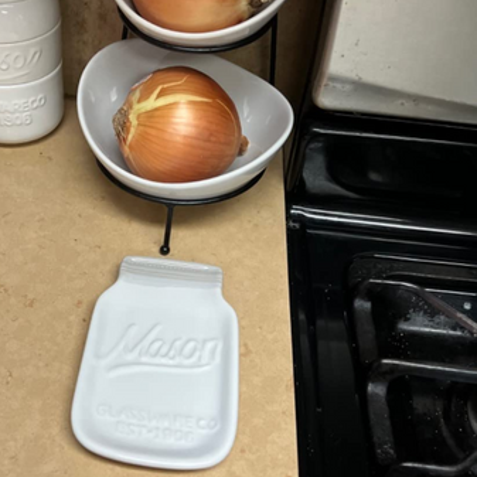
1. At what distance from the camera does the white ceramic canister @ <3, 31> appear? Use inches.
I'd say 29.2 in.
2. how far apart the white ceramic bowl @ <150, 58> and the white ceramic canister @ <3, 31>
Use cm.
Close to 10.8 cm.
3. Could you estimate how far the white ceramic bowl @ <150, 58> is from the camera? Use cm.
About 76.3 cm from the camera.
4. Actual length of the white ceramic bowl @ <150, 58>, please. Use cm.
It measures roughly 15.2 cm.
